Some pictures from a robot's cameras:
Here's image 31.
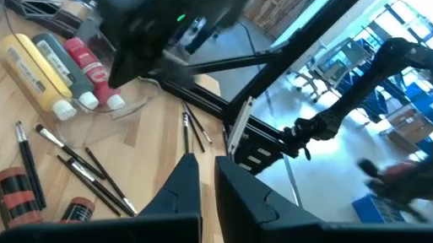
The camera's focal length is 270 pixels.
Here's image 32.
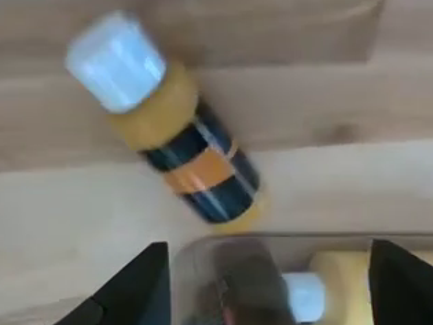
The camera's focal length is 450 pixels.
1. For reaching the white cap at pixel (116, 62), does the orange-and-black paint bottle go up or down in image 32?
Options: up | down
up
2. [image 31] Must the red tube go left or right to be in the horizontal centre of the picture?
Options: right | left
right
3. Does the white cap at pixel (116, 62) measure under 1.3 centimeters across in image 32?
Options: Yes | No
No
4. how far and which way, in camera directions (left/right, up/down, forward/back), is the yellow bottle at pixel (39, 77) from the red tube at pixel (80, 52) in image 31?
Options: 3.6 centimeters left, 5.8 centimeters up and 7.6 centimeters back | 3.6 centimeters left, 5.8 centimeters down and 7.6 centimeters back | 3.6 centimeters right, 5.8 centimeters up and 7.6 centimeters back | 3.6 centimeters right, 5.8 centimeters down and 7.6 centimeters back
3.6 centimeters left, 5.8 centimeters down and 7.6 centimeters back
